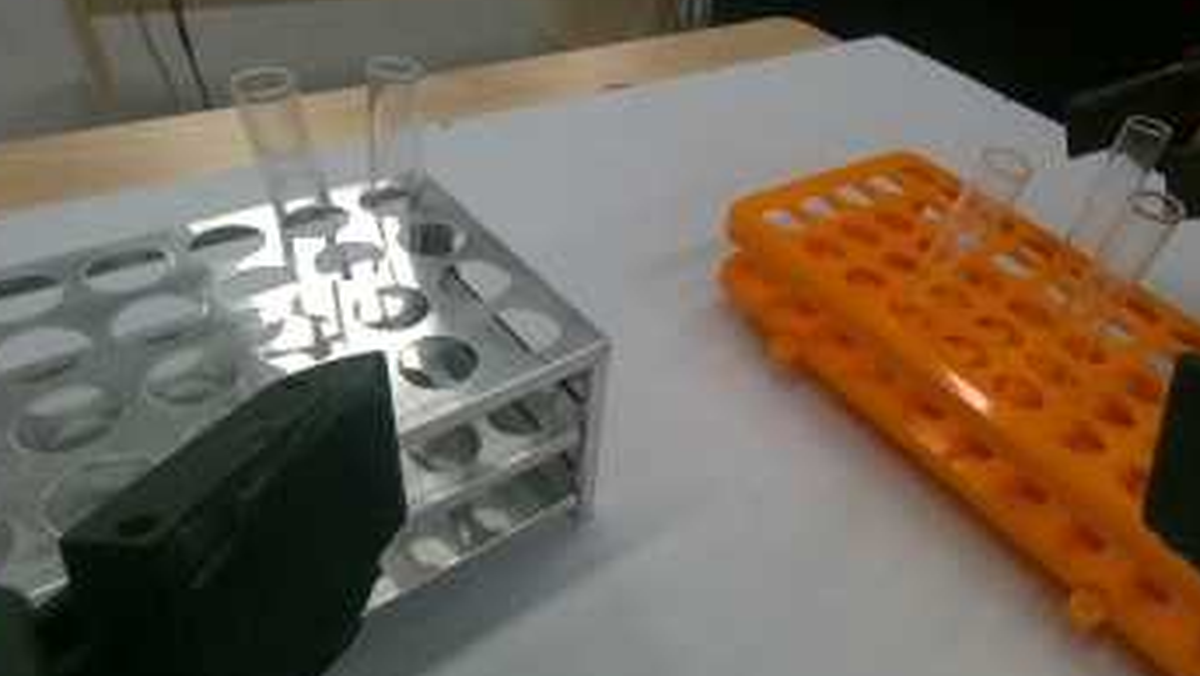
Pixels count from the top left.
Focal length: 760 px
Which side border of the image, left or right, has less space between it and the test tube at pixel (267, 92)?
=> left
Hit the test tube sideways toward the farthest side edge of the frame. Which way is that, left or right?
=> right
